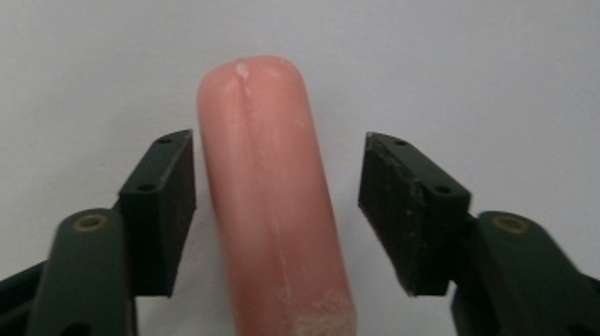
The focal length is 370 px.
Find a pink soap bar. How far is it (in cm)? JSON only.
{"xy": [293, 308], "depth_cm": 8.4}
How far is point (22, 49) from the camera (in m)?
0.14
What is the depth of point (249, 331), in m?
0.09
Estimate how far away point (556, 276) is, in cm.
5.9
